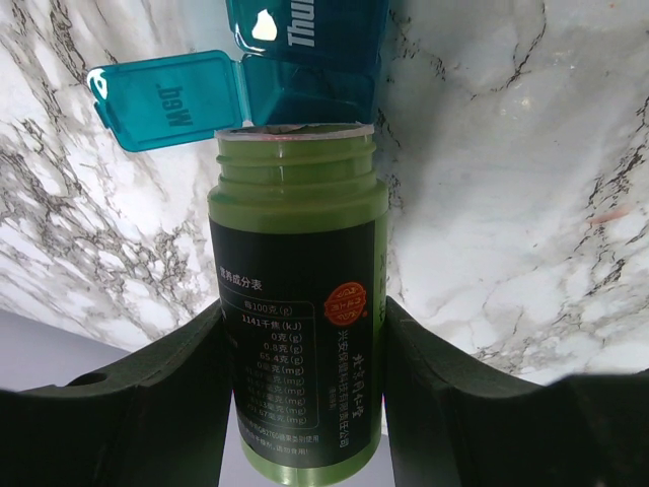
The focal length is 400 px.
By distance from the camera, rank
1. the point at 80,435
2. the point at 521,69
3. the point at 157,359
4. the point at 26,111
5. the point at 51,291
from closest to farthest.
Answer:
the point at 80,435, the point at 157,359, the point at 521,69, the point at 26,111, the point at 51,291

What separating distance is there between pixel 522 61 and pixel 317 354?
9.9cm

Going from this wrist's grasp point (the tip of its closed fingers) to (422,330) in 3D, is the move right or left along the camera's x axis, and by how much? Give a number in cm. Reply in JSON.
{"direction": "right", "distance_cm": 3.0}

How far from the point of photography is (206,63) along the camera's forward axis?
0.358 feet

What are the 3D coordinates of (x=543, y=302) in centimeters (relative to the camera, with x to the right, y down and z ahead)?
(10.9, 2.7, 19.9)

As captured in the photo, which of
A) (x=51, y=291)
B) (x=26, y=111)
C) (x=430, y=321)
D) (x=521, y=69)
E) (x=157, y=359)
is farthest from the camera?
(x=51, y=291)

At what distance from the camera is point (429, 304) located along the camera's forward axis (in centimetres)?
23.1

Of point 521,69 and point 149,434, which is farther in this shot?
point 521,69

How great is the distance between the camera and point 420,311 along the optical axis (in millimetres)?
241

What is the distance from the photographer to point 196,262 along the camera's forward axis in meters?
0.271

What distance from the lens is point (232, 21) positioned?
100 mm

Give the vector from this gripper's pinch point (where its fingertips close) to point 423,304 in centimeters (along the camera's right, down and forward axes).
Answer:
(6.3, 1.4, 8.4)

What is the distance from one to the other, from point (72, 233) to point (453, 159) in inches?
10.93

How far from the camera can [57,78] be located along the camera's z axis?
0.549 ft

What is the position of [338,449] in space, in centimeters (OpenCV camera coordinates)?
(0.3, 6.0, 11.8)

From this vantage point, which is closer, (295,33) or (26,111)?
(295,33)

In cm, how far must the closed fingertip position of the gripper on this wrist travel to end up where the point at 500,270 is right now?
9.7

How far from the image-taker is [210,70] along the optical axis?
11.1 cm

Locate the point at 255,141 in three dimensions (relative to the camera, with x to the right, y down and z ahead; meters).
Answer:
(-0.016, -0.024, 0.090)

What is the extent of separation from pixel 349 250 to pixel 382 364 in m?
0.033

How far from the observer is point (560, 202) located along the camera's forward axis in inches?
5.77

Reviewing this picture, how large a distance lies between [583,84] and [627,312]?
129mm

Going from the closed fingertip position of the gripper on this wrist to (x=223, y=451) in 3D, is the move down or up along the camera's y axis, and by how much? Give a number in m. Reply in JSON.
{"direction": "down", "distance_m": 0.035}

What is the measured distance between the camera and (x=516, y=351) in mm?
247

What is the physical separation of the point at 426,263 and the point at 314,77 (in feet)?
0.387

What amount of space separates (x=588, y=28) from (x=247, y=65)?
90mm

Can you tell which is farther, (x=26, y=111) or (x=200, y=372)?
(x=26, y=111)
